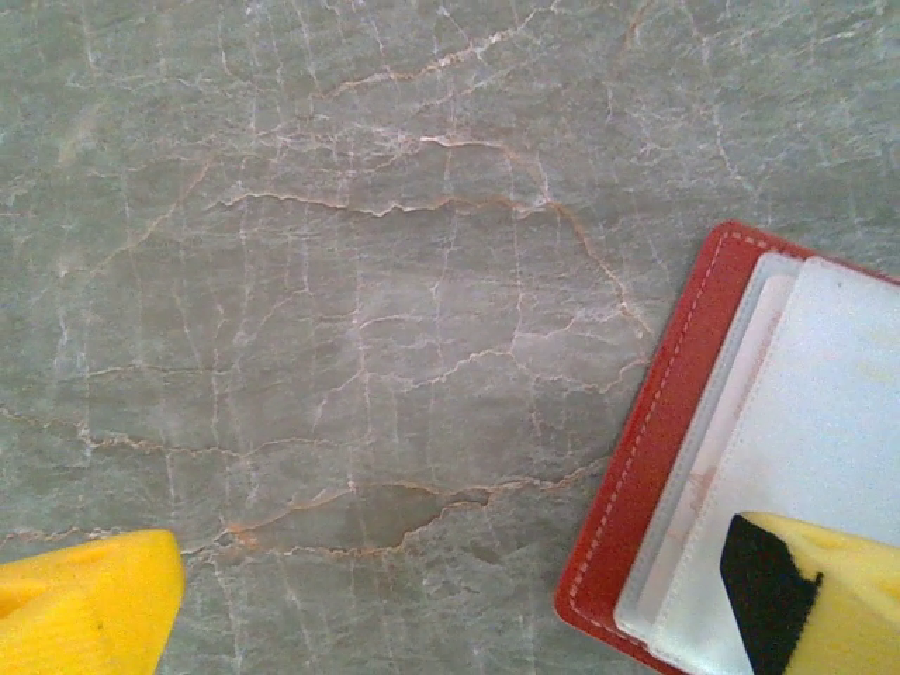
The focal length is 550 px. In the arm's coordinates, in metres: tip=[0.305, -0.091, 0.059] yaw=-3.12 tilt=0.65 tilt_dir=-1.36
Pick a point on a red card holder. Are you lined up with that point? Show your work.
Red card holder: pixel (611, 537)
Going straight down, the gripper lands at: (479, 509)
Offset right in the picture ≈ 0.032 m
Offset up in the picture ≈ -0.007 m
Picture right, in the arm's axes = (cos(yaw), sin(yaw)) = (cos(-3.12), sin(-3.12)) = (-1.000, -0.022)
Picture up, in the arm's axes = (-sin(yaw), cos(yaw)) = (0.022, -1.000)
Move = offset right × picture right + offset up × picture up = 0.032 × (-1.000, -0.022) + (-0.007) × (0.022, -1.000) = (-0.032, 0.006) m
Target = tip + move = (0.305, -0.091) + (-0.032, 0.006) = (0.273, -0.085) m
Distance to move = √((-0.032)² + 0.006²) = 0.033 m
Lined up (within 0.02 m)? 0.033 ≥ 0.02, so no
